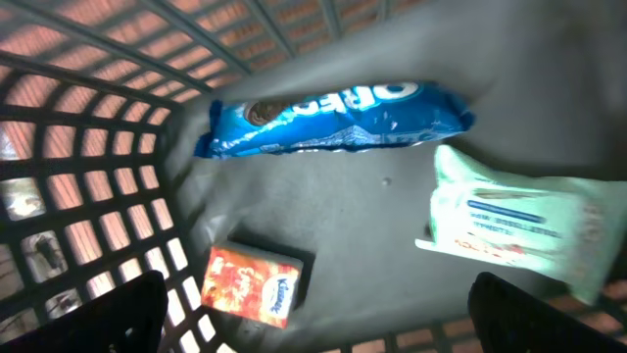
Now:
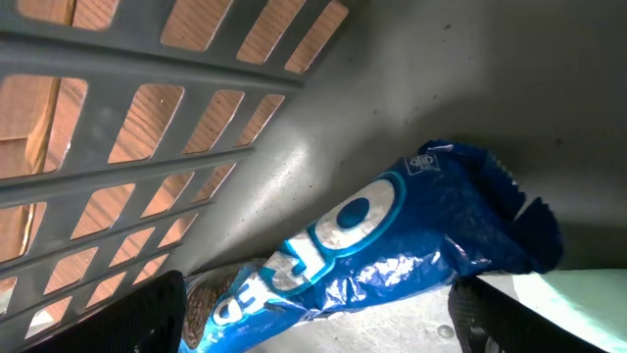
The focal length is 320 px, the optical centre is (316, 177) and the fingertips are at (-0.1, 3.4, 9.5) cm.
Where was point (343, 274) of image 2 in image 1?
[383, 109]
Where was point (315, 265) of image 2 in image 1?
[368, 102]
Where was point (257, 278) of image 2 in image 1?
[336, 94]
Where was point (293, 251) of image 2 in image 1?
[356, 93]
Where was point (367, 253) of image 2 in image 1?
[399, 104]
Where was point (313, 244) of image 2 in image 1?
[371, 92]
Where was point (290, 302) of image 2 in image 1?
[348, 114]
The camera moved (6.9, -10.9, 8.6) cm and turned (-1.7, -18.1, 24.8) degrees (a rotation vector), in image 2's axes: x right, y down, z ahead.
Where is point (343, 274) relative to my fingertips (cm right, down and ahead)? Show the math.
Same point in image 1: (383, 109)
Lens distortion: small
Without the rotation = (383, 109) rotated by (1.7, 18.1, -24.8) degrees = (454, 43)
Disparity in y = 43 - 274 = -231 px
Pixels from centre = 43 - 177 = -134 px
Depth = (focal length * move down - pixels from centre * move ahead) / disparity = (320 * (-10.9) - (-134) * 8.6) / (-231) = (-3488 - (-1152.4)) / (-231) = -2335.6 / (-231) = 10.1 cm
Right of the camera = (x - centre x) * depth / focal length = (343 - 316) * 10.1 / 320 = 0.9 cm
Down from the camera = (y - centre y) * depth / focal length = (274 - 177) * 10.1 / 320 = 3.1 cm
Offset = (right, down, depth) - fingertips = (0.9, 3.1, 10.1) - (-0.1, 3.4, 9.5) = (1.0, -0.3, 0.6) cm
Between the fingers? maybe
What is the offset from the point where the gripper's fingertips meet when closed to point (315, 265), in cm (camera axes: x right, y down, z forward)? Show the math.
Same point in image 1: (368, 102)
Lens distortion: small
Without the rotation = (368, 102) rotated by (1.7, 18.1, -24.8) degrees = (434, 45)
Disparity in y = 45 - 265 = -220 px
Pixels from centre = 45 - 177 = -132 px
Depth = (focal length * move down - pixels from centre * move ahead) / disparity = (320 * (-10.9) - (-132) * 8.6) / (-220) = (-3488 - (-1135.2)) / (-220) = -2352.8 / (-220) = 10.7 cm
Right of the camera = (x - centre x) * depth / focal length = (315 - 316) * 10.7 / 320 = 0.0 cm
Down from the camera = (y - centre y) * depth / focal length = (265 - 177) * 10.7 / 320 = 2.9 cm
Offset = (right, down, depth) - fingertips = (0.0, 2.9, 10.7) - (-0.1, 3.4, 9.5) = (0.1, -0.5, 1.2) cm
Between the fingers? maybe
